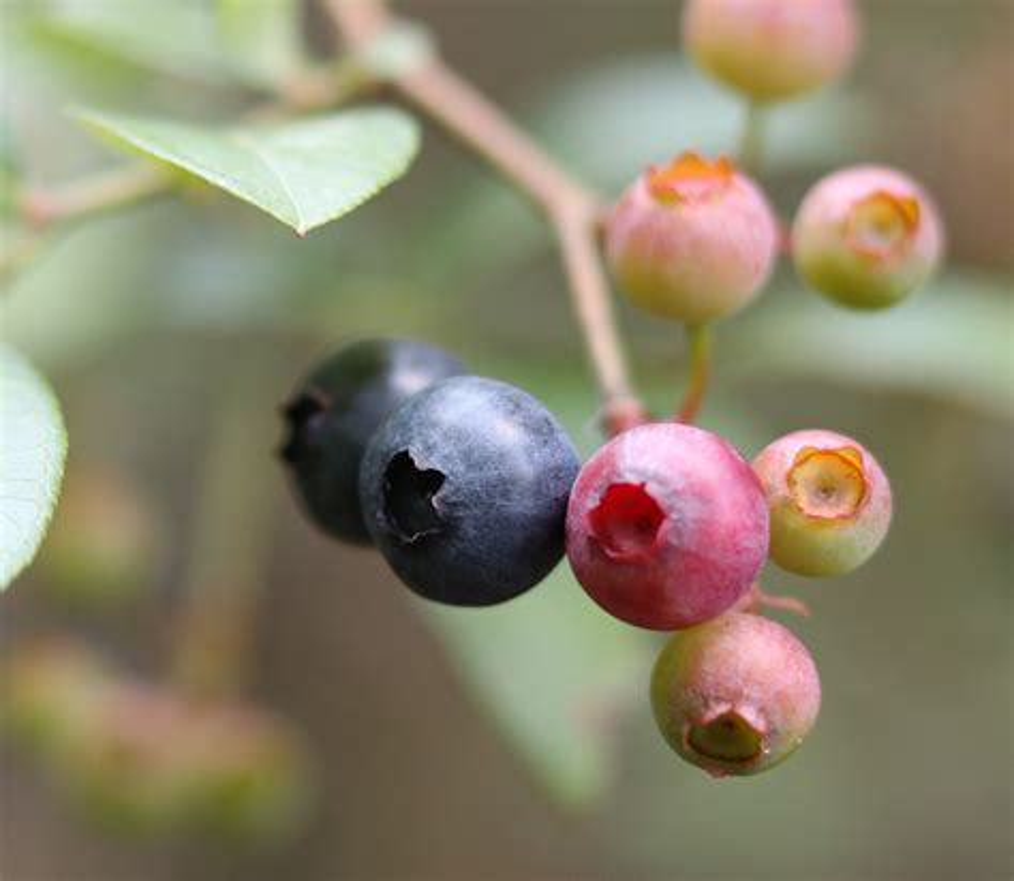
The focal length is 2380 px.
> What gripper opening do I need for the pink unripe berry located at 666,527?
Approximately 1.1 cm.
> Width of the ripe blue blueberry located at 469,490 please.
Approximately 1.3 cm.
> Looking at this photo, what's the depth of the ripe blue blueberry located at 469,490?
Approximately 13.2 cm.
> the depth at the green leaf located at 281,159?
Approximately 14.3 cm.
